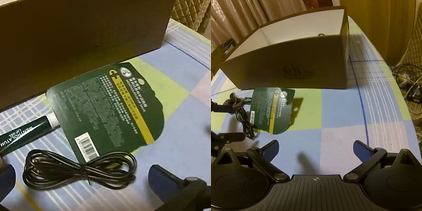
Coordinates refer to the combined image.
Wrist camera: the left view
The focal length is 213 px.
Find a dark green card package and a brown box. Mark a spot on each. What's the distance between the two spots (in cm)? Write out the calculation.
Dark green card package: at (109, 114), depth ≈ 19.9 cm
Brown box: at (29, 48), depth ≈ 18.1 cm
Offset across the image ≈ 9.5 cm
Depth offset = 19.9 - 18.1 = 1.8 cm
Distance = sqrt(offset across the image^2 + depth offset^2) = sqrt(9.5^2 + 1.8^2) = 9.7 cm
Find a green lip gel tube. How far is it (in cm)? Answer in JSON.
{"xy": [20, 134], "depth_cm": 19.6}
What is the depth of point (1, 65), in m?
0.179
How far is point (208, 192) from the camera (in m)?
0.079
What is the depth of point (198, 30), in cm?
69.7
